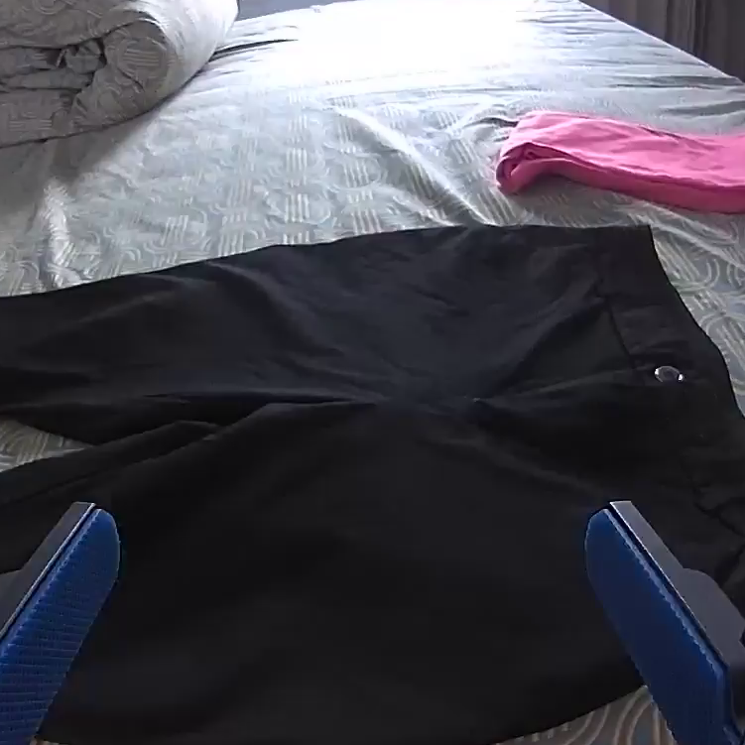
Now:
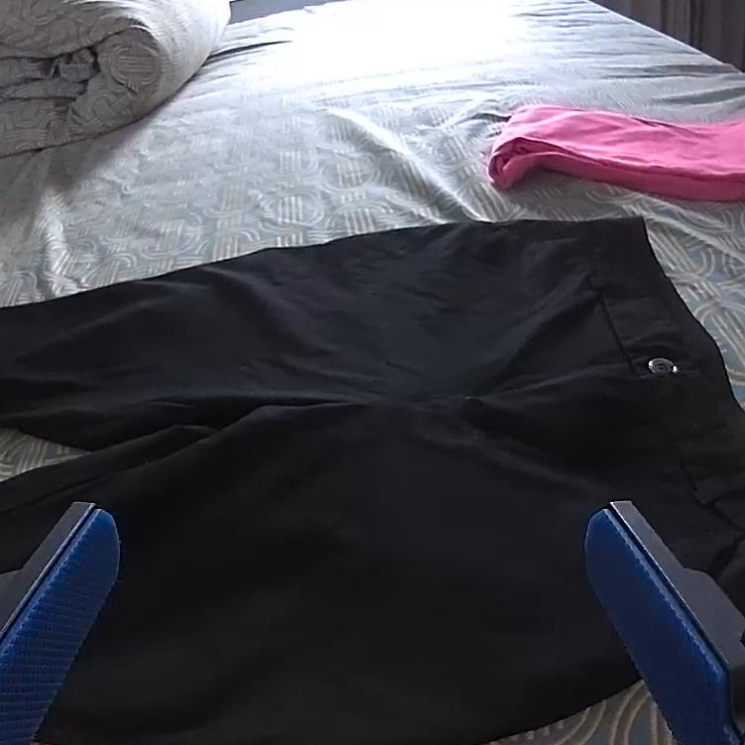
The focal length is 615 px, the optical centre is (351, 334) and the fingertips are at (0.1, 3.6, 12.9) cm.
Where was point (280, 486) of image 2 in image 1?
[290, 481]
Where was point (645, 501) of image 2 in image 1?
[646, 503]
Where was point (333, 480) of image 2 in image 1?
[344, 477]
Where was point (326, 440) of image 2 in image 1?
[333, 439]
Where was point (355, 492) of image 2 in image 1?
[367, 489]
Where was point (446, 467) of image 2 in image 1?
[458, 467]
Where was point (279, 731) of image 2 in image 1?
[283, 733]
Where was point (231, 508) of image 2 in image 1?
[240, 502]
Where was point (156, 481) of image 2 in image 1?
[159, 477]
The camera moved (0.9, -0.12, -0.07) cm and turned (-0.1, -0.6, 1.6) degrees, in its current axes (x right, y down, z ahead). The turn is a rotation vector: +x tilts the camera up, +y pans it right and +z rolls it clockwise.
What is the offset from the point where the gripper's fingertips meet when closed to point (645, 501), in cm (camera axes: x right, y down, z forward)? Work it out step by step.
Same point in image 1: (646, 503)
Lens distortion: too large to triangulate
Estimated depth ≈ 27.5 cm
Right of the camera ≈ 14.7 cm
Down from the camera ≈ 8.4 cm
From the fingertips = (right, down, depth) - fingertips = (14.7, 8.4, 27.5) - (0.1, 3.6, 12.9) = (14.6, 4.8, 14.6) cm
Between the fingers? no
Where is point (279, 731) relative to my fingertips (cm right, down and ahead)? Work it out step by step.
Same point in image 1: (283, 733)
Lens distortion: too large to triangulate
Estimated depth ≈ 22.2 cm
Right of the camera ≈ -3.1 cm
Down from the camera ≈ 17.0 cm
From the fingertips = (right, down, depth) - fingertips = (-3.1, 17.0, 22.2) - (0.1, 3.6, 12.9) = (-3.2, 13.4, 9.3) cm
Between the fingers? no
